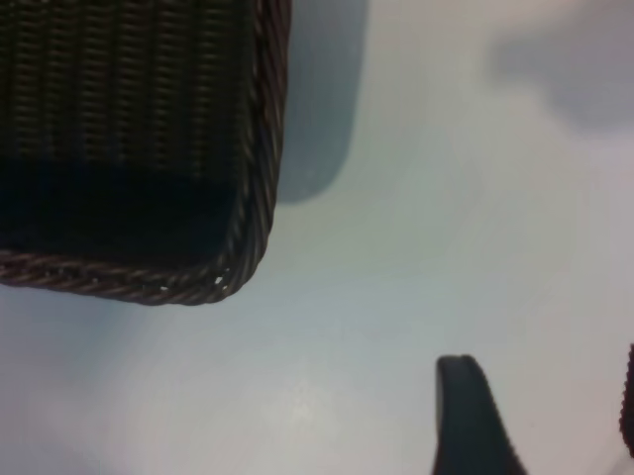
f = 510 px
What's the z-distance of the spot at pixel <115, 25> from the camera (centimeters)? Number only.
30.0
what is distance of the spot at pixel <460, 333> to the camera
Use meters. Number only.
0.287
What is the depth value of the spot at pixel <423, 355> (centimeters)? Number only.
28.9
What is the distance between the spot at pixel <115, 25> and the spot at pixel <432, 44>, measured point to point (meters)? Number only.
0.184
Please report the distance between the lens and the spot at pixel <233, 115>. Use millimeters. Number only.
294
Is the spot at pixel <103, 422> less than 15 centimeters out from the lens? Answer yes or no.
no
